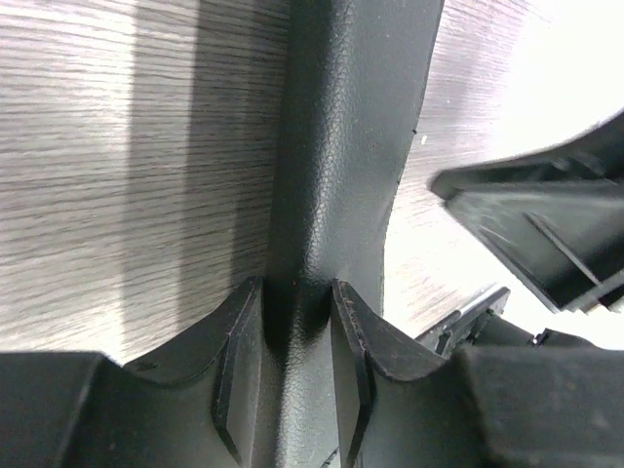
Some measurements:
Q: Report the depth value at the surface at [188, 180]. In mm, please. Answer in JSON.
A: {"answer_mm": 146}
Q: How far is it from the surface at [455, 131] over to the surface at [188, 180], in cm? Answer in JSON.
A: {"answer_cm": 20.4}
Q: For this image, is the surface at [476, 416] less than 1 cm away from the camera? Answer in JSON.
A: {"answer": false}
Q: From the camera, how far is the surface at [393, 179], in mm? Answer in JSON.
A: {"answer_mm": 194}
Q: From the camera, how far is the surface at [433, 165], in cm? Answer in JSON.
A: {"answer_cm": 28.1}
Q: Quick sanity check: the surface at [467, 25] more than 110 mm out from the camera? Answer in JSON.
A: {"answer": true}
